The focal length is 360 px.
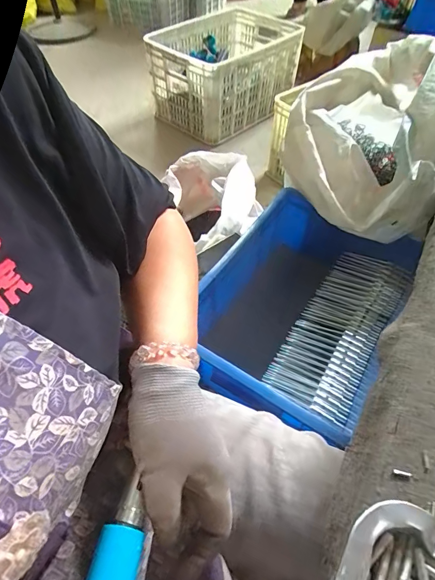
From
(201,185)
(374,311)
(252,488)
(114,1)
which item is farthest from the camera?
(114,1)

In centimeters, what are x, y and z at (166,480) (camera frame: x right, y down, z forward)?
(-3.5, 13.2, 24.6)

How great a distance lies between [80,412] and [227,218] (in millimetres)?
690

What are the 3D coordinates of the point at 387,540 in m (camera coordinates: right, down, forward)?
(0.101, 0.149, 0.212)

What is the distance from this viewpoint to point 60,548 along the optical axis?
258 mm

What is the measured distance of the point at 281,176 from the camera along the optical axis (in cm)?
128.6

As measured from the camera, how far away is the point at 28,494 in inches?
7.76

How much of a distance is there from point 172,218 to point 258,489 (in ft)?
0.957

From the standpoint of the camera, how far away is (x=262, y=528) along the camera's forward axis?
1.103 feet

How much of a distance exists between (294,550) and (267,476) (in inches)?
2.50

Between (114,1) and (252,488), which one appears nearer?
(252,488)

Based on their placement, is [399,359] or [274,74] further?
[274,74]

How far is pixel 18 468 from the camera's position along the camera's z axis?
0.193 m

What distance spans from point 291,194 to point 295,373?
34.0 cm

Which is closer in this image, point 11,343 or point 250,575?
point 11,343

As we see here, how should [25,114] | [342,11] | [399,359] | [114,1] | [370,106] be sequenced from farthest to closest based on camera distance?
[114,1] > [342,11] > [370,106] > [399,359] > [25,114]

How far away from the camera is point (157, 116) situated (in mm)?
1551

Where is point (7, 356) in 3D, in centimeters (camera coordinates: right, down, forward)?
(-11.4, 3.6, 19.2)

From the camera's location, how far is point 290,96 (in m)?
1.027

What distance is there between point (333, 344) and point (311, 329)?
0.152ft

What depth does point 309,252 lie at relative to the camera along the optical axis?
2.382 ft

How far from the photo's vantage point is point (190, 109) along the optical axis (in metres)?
1.379

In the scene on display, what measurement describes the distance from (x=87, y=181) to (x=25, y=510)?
21.9cm
